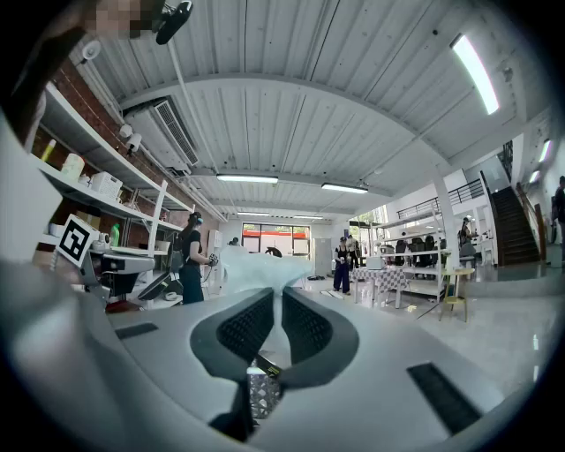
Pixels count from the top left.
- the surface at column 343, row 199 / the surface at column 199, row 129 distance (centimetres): 415
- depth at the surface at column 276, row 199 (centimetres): 441
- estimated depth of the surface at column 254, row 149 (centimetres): 220
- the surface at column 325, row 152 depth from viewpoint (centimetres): 219
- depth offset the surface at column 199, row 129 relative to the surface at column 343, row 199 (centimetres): -261
